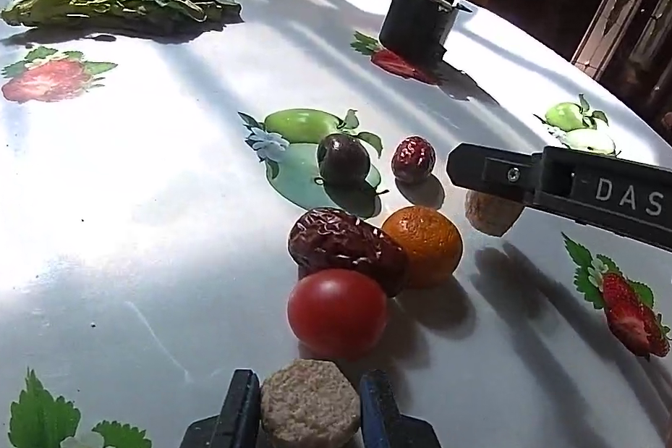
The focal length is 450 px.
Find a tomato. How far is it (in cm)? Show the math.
Pixel: (338, 309)
Endpoints: (287, 314), (387, 314)
Span in pixels = 387 - 287 = 100 px
Physical span ~ 3.2 cm
Depth = focal length * physical span / span in pixels = 450 * 3.2 / 100 = 14.4 cm
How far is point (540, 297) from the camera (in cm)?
19.3
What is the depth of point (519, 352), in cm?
17.0
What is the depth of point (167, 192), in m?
0.18
